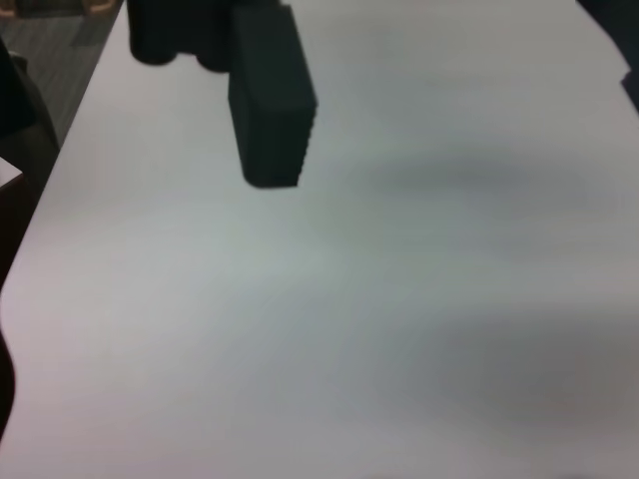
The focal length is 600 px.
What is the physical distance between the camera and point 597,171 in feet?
1.06

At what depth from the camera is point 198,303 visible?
0.28 m

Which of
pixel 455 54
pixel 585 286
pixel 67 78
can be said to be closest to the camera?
pixel 585 286

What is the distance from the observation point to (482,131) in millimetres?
349

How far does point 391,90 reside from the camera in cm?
37.9

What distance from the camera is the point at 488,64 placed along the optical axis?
1.291 feet

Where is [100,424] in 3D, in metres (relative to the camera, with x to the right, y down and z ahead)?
(-0.088, 0.071, 0.238)

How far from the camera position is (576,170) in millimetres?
324

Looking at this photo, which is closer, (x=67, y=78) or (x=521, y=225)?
(x=521, y=225)

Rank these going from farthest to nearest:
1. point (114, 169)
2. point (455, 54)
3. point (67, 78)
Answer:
point (67, 78)
point (455, 54)
point (114, 169)

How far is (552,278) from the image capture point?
27.7 centimetres

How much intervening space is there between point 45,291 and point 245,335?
0.322 ft

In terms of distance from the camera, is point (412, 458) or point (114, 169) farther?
point (114, 169)

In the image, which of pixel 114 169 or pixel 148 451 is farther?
pixel 114 169

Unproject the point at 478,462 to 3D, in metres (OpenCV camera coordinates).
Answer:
(0.056, 0.080, 0.223)

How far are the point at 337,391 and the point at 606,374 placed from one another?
0.353 feet

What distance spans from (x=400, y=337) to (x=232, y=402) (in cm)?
7.5

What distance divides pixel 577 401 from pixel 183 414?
0.505ft

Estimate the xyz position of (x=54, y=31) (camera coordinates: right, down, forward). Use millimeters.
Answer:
(-878, -686, 1977)

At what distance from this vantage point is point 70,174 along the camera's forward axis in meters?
0.34

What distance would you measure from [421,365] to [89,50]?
192.7 centimetres

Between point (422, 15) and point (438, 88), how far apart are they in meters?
0.09

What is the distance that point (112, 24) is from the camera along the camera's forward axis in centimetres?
199.6
